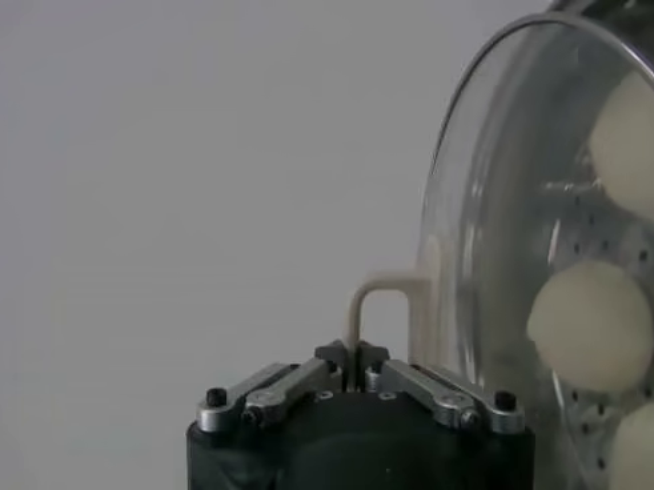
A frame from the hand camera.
Measured from the camera, point (307, 141) is 51 cm away.
Point (380, 157) sits 51 cm from the camera.
Point (268, 199) and point (41, 245) sit about 27 cm from each other.
